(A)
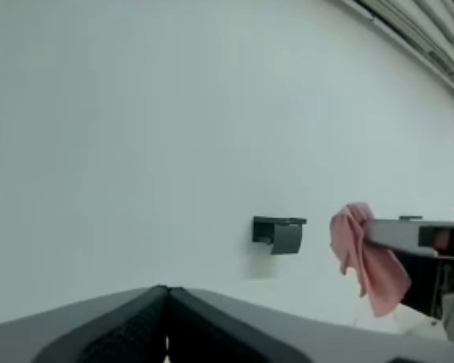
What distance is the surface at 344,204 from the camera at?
118.6 centimeters
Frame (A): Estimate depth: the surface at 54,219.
61.3 centimeters
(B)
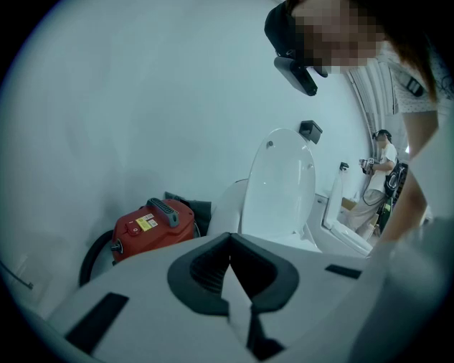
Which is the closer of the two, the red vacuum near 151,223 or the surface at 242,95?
the red vacuum near 151,223
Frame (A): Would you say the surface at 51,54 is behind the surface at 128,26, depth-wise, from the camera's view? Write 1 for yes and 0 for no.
0
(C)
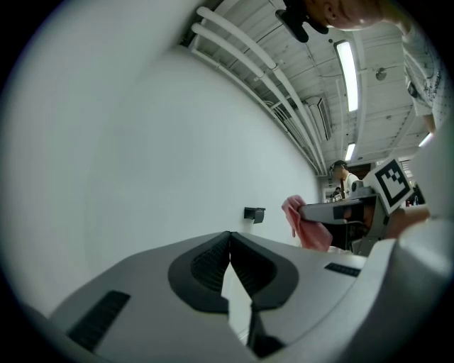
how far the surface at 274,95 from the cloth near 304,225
207.8 centimeters
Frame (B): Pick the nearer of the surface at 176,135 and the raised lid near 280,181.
the raised lid near 280,181
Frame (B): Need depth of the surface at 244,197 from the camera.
29.2 centimeters
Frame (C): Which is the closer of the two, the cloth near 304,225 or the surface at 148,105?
the cloth near 304,225
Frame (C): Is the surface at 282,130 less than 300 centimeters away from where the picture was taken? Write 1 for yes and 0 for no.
1
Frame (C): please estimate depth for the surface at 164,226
50.6 centimeters
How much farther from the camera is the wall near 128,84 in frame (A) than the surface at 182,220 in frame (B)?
42.7 centimeters
